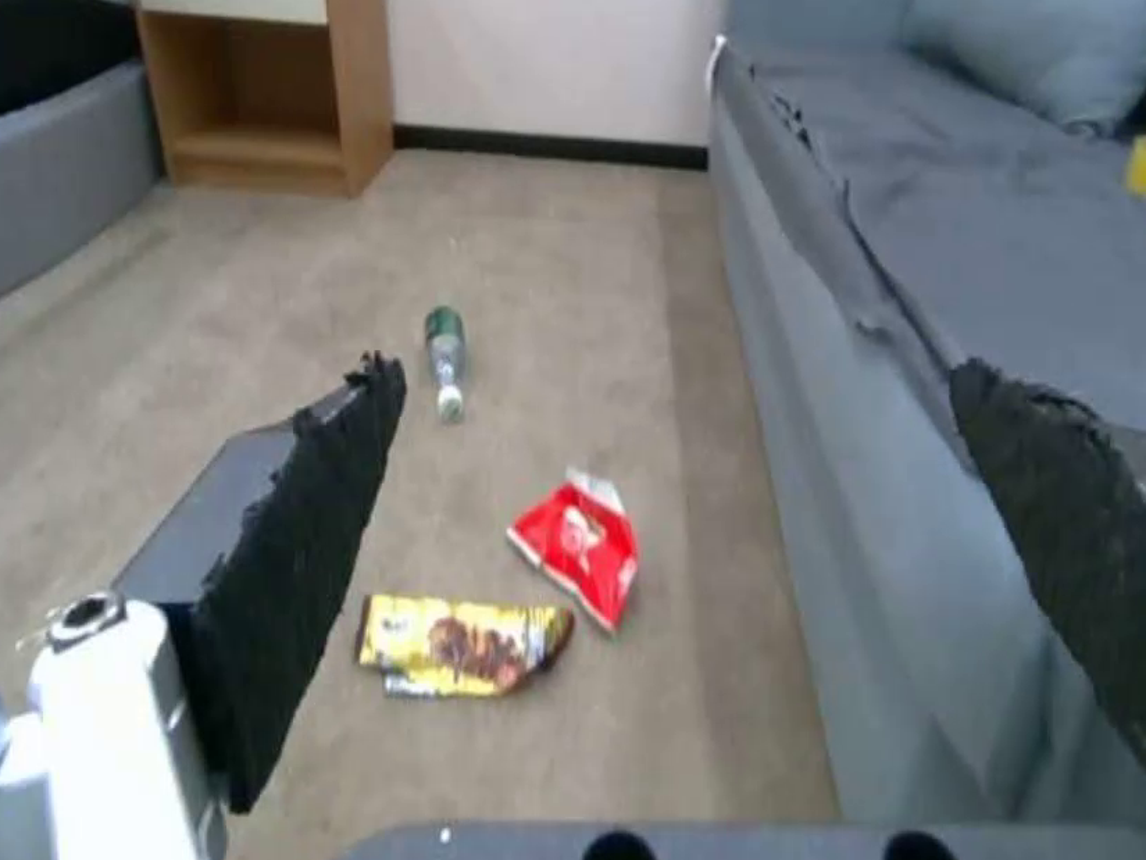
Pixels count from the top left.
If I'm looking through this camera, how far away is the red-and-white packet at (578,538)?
Around 729mm.

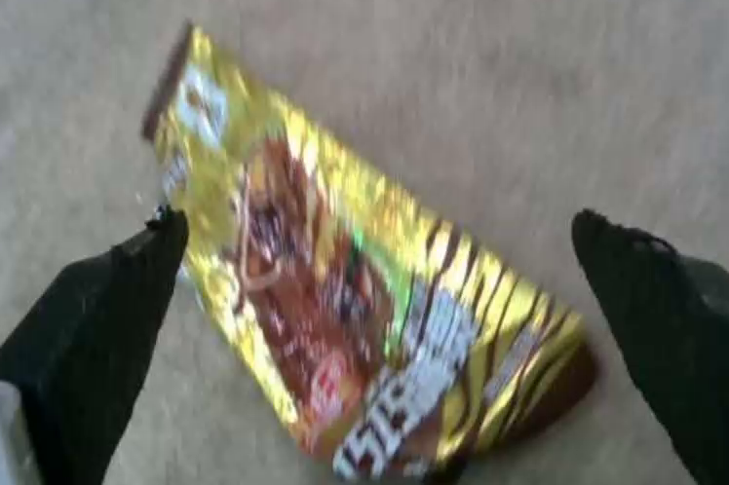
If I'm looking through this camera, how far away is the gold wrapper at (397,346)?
Around 148mm.

